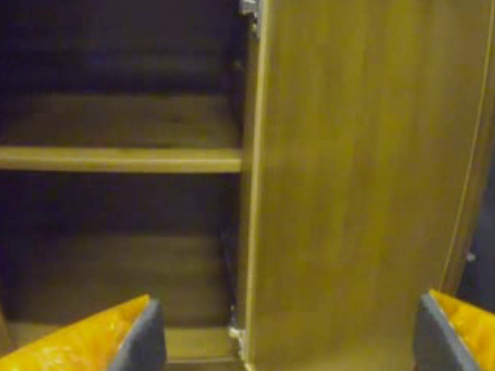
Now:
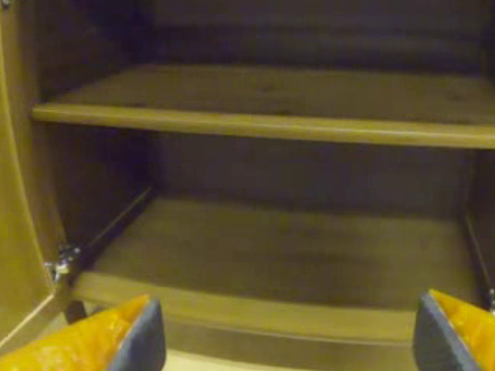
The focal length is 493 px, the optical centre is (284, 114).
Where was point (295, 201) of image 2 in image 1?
[50, 225]
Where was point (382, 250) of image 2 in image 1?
[132, 271]
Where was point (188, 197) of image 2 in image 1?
out of view
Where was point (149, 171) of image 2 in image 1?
out of view
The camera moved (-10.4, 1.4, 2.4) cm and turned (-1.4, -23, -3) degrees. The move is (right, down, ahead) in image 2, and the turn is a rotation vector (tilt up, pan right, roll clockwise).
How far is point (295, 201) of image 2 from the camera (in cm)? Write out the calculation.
Same point in image 1: (50, 225)
Lens distortion: too large to triangulate
Depth ≈ 86.9 cm
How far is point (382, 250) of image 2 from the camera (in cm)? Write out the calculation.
Same point in image 1: (132, 271)
Lens distortion: too large to triangulate
Depth ≈ 71.9 cm
